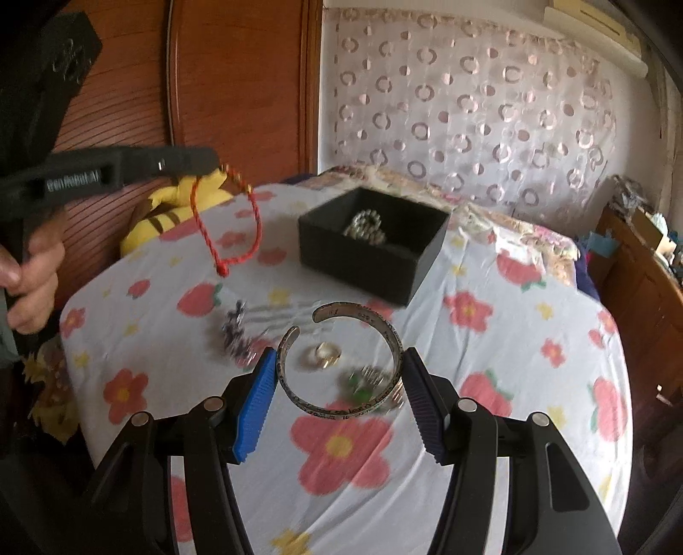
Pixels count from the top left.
<question>How far is the silver hair comb at (x=243, y=331) from where the picture was taken?</question>
<answer>0.214 m</answer>
<question>Guess how far the table at (x=490, y=342) is from the lens.</question>
<answer>0.212 m</answer>
<question>What's the camera's distance to the spot at pixel (x=438, y=129)?</question>
<answer>1.601 m</answer>
<question>Can you tell me whether the spot at pixel (x=182, y=333) or the spot at pixel (x=368, y=392) is closer to the camera?</question>
<answer>the spot at pixel (x=368, y=392)</answer>
<question>Could you check if the spot at pixel (x=228, y=226) is closer to the camera than 0.1 m? Yes or no?</question>
<answer>no</answer>
